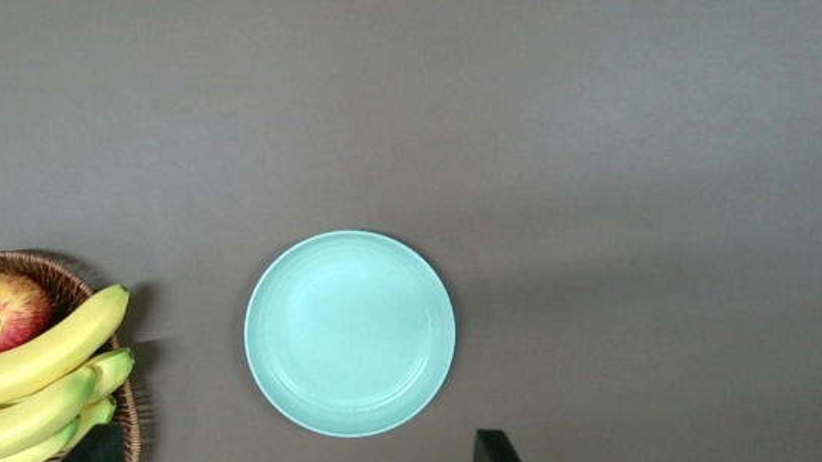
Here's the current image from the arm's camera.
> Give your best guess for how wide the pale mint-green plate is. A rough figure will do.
about 8in
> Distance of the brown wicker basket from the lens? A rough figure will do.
about 22in
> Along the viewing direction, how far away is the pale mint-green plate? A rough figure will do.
about 23in
